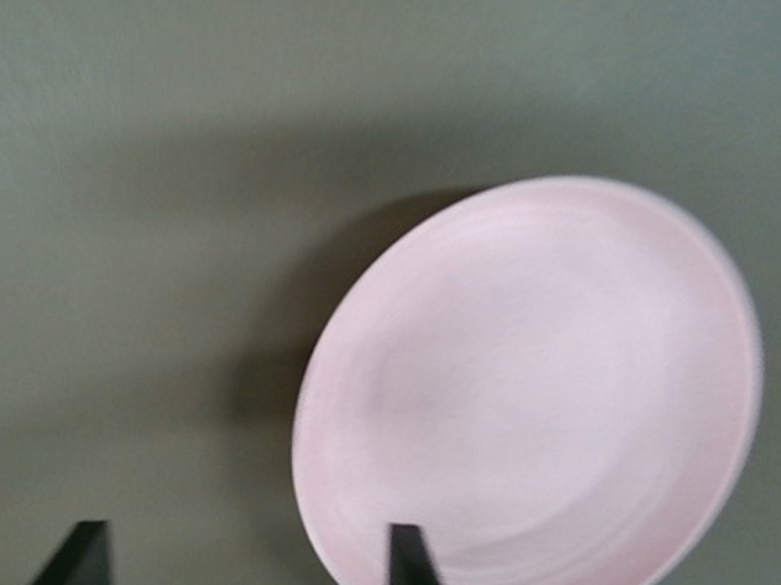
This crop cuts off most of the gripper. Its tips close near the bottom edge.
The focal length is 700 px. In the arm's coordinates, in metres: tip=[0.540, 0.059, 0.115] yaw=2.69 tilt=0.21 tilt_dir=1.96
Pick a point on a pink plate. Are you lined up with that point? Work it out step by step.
Pink plate: at (532, 387)
Where the gripper would land: (217, 406)
Gap right in the picture ~ 0.136 m
Gap up in the picture ~ -0.001 m
Picture right, in the arm's axes = (cos(yaw), sin(yaw)) = (cos(2.69), sin(2.69)) = (-0.900, 0.436)
Picture up, in the arm's axes = (-sin(yaw), cos(yaw)) = (-0.436, -0.900)
Move = gap right * picture right + gap up * picture up = 0.136 * (-0.900, 0.436) + (-0.001) * (-0.436, -0.900) = (-0.122, 0.060) m
New position = tip + move = (0.540, 0.059) + (-0.122, 0.060) = (0.418, 0.119) m
Length of the move = sqrt((-0.122)**2 + 0.060**2) = 0.136 m
Lined up (within 0.02 m)? 0.136 >= 0.02, so no
